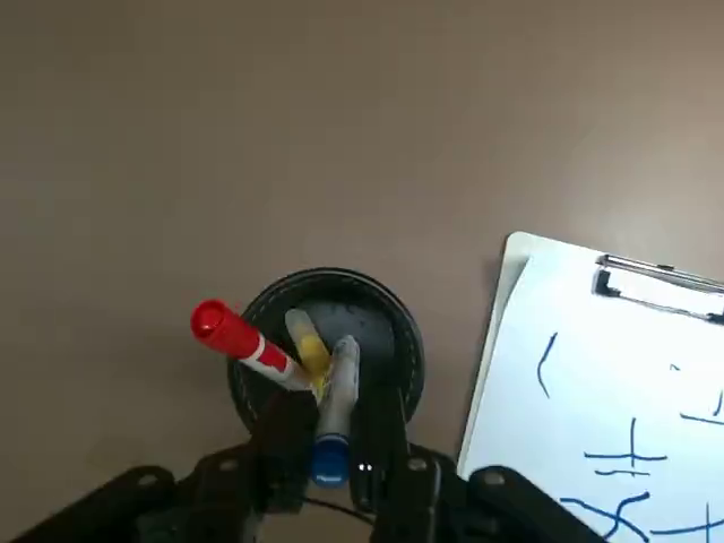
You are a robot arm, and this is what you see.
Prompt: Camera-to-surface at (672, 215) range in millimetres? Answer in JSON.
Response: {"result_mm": 304}

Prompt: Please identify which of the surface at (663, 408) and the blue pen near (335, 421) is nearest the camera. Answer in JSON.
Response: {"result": "blue pen near (335, 421)"}

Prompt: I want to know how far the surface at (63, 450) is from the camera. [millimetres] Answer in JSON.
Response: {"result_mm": 286}

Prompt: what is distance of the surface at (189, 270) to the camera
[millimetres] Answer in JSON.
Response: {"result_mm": 296}

